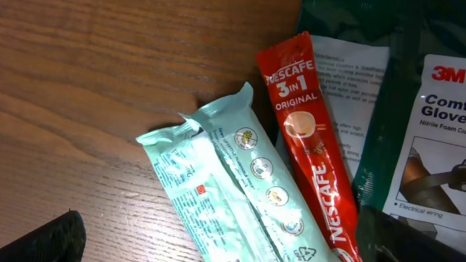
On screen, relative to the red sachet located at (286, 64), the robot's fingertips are lower.
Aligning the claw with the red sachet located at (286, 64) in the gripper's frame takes 4.1 centimeters to the right and 4.3 centimeters up.
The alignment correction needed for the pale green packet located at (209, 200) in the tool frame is 0.4 centimeters to the left and 3.5 centimeters down.
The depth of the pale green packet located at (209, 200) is 16.6 centimeters.
